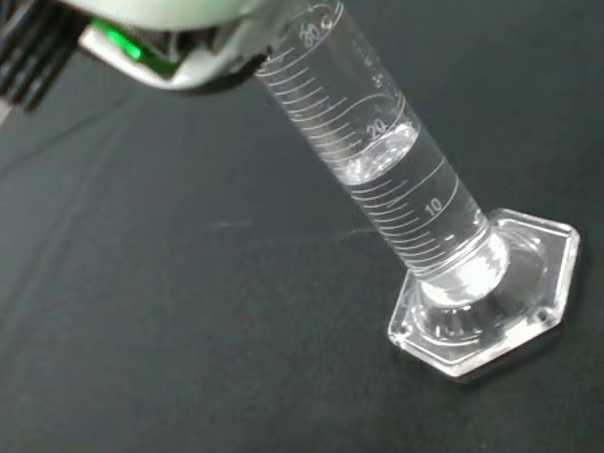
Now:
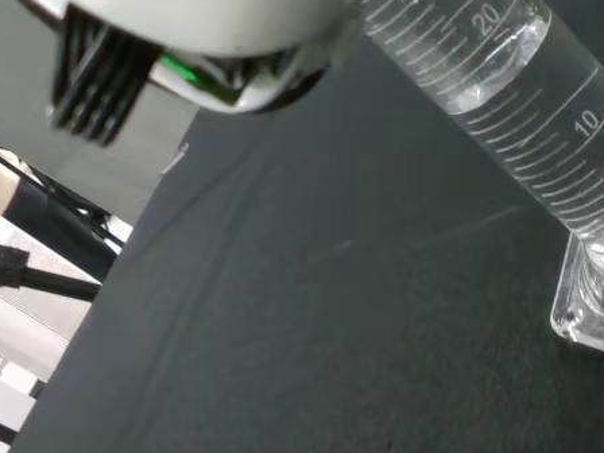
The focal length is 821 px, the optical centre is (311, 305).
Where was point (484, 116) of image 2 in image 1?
[366, 190]
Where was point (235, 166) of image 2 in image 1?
[104, 113]
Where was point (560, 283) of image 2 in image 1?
[398, 303]
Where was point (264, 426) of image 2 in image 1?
[136, 377]
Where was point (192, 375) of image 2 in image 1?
[59, 318]
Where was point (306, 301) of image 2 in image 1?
[180, 270]
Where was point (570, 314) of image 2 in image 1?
[403, 328]
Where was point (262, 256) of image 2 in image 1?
[134, 216]
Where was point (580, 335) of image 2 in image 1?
[407, 345]
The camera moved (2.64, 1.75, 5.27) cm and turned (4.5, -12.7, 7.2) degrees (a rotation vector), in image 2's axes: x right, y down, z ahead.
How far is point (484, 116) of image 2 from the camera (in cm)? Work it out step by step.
Match in image 1: (366, 190)
Lens distortion: small
Corrected for the turn = (366, 190) rotated by (-4.5, 12.7, -7.2) degrees = (541, 234)
Disparity in y = 234 − 116 = 118 px
Pixels from centre = 234 − 305 = -71 px
Depth = (focal length × move down − pixels from centre × move ahead) ÷ disparity = (821 × 1.75 − (-71) × 5.27) ÷ 118 = (1436.75 − (-374.17)) ÷ 118 = 1810.92 ÷ 118 = 15.3 cm
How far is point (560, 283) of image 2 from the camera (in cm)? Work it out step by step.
Match in image 1: (398, 303)
Lens distortion: small
Corrected for the turn = (398, 303) rotated by (-4.5, 12.7, -7.2) degrees = (593, 346)
Disparity in y = 346 − 283 = 63 px
Pixels from centre = 346 − 305 = 41 px
Depth = (focal length × move down − pixels from centre × move ahead) ÷ disparity = (821 × 1.75 − 41 × 5.27) ÷ 63 = (1436.75 − 216.07) ÷ 63 = 1220.68 ÷ 63 = 19.4 cm
